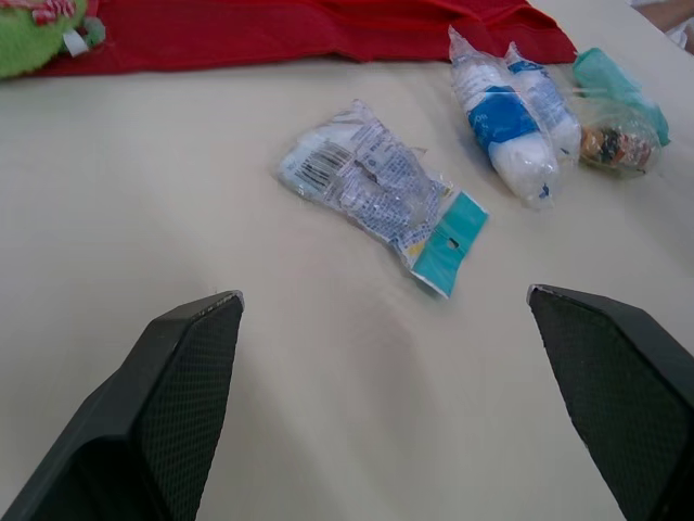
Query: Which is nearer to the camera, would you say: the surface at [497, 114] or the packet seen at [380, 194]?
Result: The packet seen at [380, 194] is closer.
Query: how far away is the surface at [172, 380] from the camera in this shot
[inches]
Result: Its depth is about 2.6in.
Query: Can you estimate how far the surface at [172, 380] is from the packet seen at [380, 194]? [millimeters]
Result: Just about 143mm.
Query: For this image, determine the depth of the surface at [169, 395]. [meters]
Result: About 0.064m.
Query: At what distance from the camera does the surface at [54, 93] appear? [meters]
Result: Estimated at 0.153m.
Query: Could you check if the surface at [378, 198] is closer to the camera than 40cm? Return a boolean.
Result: True
